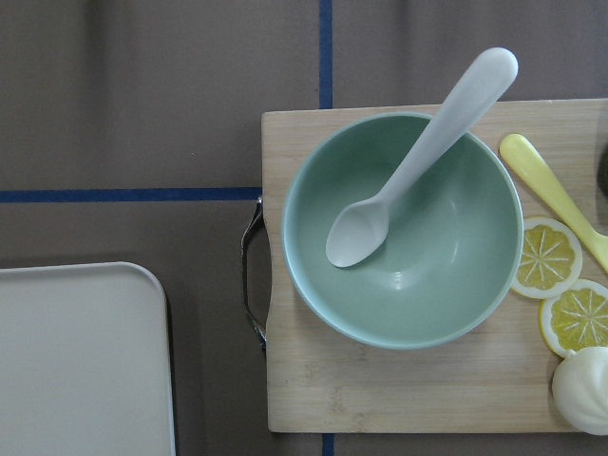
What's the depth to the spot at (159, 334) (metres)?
About 0.346 metres.

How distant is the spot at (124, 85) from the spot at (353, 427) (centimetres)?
Estimated: 31.8 centimetres.

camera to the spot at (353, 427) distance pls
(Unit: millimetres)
321 millimetres, roughly.

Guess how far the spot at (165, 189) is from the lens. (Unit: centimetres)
Approximately 34.9 centimetres.

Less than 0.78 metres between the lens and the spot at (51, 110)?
yes

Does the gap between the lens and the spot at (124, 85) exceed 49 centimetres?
no

